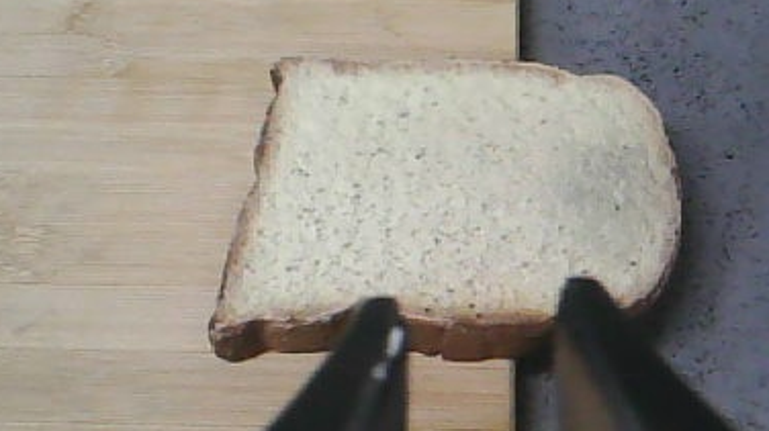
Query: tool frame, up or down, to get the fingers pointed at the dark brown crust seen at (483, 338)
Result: Down
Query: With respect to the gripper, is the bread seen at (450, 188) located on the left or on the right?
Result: Left
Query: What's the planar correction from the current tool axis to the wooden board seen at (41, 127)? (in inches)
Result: Left 6.2 inches and down 2.7 inches
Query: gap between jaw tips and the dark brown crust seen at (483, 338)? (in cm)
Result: Roughly 17.8 centimetres
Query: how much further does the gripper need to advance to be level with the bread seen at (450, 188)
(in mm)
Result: Roughly 190 millimetres
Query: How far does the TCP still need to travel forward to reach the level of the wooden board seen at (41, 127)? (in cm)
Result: Roughly 23.5 centimetres
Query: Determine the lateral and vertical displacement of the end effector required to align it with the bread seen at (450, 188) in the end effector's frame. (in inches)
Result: Left 0.4 inches and down 2.8 inches
